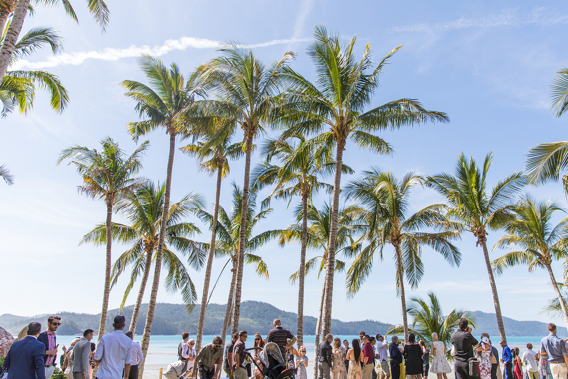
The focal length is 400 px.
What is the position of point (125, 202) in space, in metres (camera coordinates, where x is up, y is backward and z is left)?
(-0.63, -21.30, 8.07)

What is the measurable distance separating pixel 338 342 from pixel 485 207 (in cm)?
1139

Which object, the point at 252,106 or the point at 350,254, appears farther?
the point at 350,254

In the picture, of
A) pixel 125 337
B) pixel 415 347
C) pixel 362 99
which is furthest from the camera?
pixel 362 99

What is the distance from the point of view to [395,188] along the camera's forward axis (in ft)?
63.7

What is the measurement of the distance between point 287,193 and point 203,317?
8.10 metres

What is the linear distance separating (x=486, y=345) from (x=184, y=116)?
13.2 metres

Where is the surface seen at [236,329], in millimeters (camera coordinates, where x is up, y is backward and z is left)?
(-4914, -14516, 1650)

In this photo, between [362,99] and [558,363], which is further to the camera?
[362,99]

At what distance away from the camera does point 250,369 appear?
12.1 m

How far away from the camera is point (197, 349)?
19265 mm

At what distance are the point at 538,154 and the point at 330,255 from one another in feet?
24.8

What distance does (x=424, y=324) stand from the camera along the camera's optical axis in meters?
20.1

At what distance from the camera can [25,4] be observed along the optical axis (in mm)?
9700

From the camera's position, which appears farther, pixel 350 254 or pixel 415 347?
pixel 350 254

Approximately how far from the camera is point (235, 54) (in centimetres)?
1659

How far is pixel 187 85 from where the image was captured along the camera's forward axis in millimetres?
19194

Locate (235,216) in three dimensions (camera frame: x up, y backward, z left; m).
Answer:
(-1.67, -26.14, 3.08)

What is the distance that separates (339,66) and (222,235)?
1392 cm

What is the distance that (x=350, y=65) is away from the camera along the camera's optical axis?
1514cm

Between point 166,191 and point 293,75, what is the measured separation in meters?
7.61

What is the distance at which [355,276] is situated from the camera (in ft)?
69.0

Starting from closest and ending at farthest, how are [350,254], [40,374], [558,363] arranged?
[40,374] < [558,363] < [350,254]
